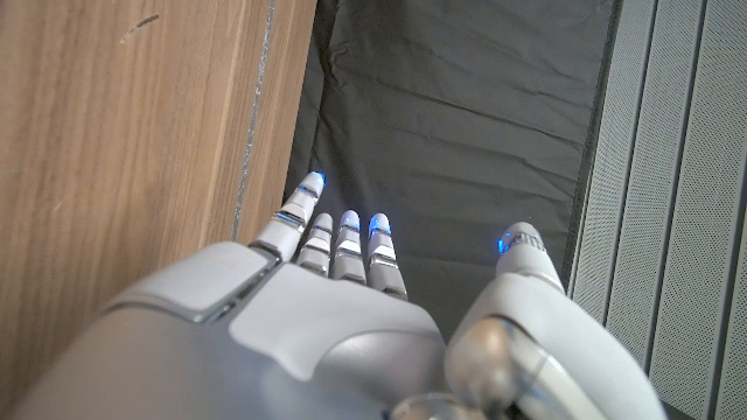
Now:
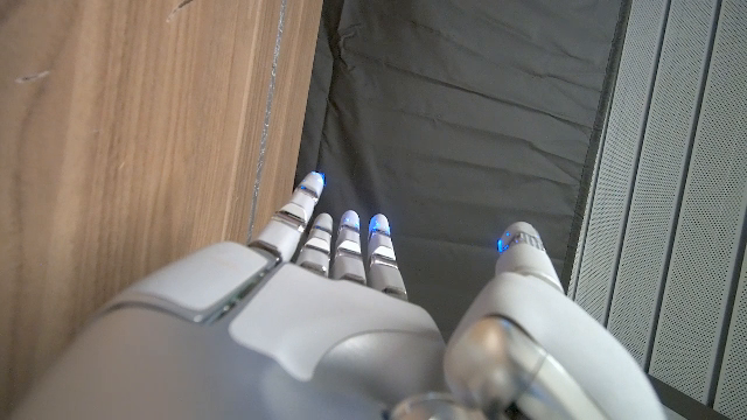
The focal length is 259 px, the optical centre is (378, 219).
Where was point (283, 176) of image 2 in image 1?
[269, 195]
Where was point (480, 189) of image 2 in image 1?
[473, 206]
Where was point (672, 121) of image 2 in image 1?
[660, 137]
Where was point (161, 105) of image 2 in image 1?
[114, 134]
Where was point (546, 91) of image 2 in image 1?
[538, 108]
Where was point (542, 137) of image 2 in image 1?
[534, 153]
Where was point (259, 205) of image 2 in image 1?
[241, 228]
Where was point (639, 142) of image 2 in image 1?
[628, 157]
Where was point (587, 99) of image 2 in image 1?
[579, 116]
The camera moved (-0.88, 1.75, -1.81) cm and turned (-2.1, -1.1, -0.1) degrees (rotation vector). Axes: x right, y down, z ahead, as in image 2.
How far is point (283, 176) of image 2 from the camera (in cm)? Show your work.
Same point in image 1: (269, 195)
Lens distortion: small
Corrected for the turn = (269, 195) rotated by (2.1, 1.1, 0.1) degrees = (274, 185)
Parallax in x = 274 - 283 = -9 px, too small to triangulate
Depth ≈ 51.4 cm
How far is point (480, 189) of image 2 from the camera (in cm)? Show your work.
Same point in image 1: (473, 206)
Lens distortion: small
Corrected for the turn = (473, 206) rotated by (2.1, 1.1, 0.1) degrees = (479, 197)
Parallax in y = 197 - 189 = 8 px, too small to triangulate
Depth ≈ 71.3 cm
